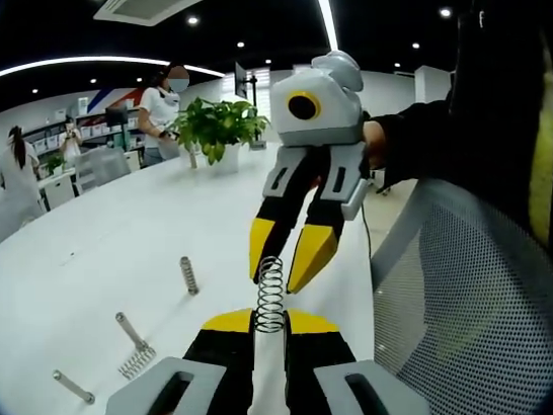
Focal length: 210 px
- depth reading for pixel [388, 343]: 0.19 meters
- distance pixel [446, 291] to pixel [374, 97]: 5.62 meters
- closest between pixel [374, 97] and pixel [208, 272]: pixel [208, 272]
